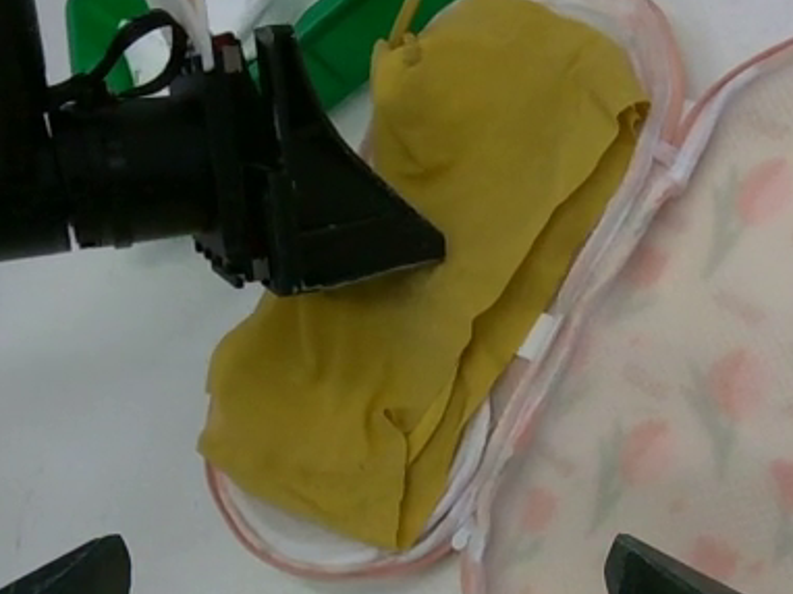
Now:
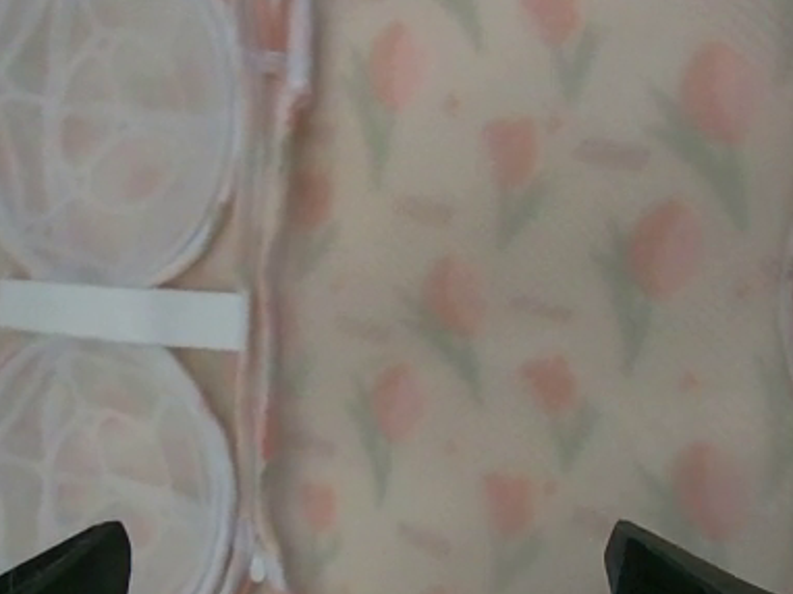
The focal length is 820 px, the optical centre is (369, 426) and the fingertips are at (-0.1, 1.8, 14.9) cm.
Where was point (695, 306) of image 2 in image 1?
out of view
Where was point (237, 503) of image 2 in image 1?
[472, 477]
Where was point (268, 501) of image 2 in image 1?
[498, 487]
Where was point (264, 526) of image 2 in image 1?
[485, 505]
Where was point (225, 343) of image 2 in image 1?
[522, 351]
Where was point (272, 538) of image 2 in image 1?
[487, 518]
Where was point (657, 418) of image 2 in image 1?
out of view
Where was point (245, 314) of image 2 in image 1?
[551, 333]
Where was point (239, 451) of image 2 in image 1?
[494, 437]
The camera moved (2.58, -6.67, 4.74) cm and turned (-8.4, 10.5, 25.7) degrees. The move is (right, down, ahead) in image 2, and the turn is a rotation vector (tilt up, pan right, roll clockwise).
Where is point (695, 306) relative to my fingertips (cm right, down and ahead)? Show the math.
Same point in image 1: out of view, so can't triangulate
Estimated depth ≈ 24.9 cm
Right of the camera = (x - centre x) · depth / focal length = (695 - 369) · 24.9 / 820 = 9.9 cm
Down from the camera = (y - centre y) · depth / focal length = (306 - 426) · 24.9 / 820 = -3.6 cm
Offset = (right, down, depth) - fingertips = (9.9, -3.6, 24.9) - (-0.1, 1.8, 14.9) = (10.0, -5.4, 10.0) cm
Is that point where the fingertips would close? no
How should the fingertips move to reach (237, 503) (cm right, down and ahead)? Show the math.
Same point in image 1: (472, 477)
Lens distortion: small
With the camera's turn undone = (472, 477) rotated by (8.4, -10.5, -25.7) degrees = (311, 344)
Shift in y = 344 - 503 = -159 px
Pixels from centre = 344 - 426 = -82 px
Depth = (focal length · move down - pixels from centre · move ahead) / shift = (820 · (-6.67) - (-82) · 4.74) / (-159) = (-5469.4 - (-388.68)) / (-159) = -5080.72 / (-159) = 32.0 cm
Right of the camera = (x - centre x) · depth / focal length = (237 - 369) · 32.0 / 820 = -5.2 cm
Down from the camera = (y - centre y) · depth / focal length = (503 - 426) · 32.0 / 820 = 3.0 cm
Offset = (right, down, depth) - fingertips = (-5.2, 3.0, 32.0) - (-0.1, 1.8, 14.9) = (-5.1, 1.2, 17.1) cm
Is that point where the fingertips would close? no
